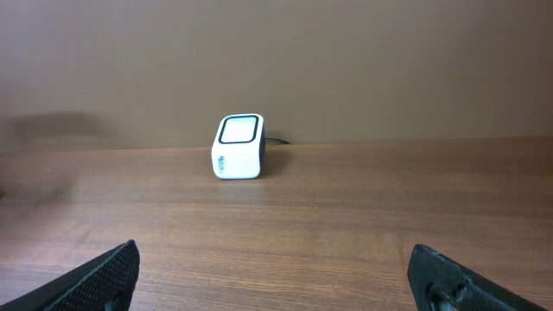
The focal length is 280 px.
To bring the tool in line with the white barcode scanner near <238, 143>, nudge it left.
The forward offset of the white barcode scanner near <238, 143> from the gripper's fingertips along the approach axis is 40.3 cm.
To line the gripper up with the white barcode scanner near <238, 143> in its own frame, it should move 6.7 cm to the left and 12.4 cm down.
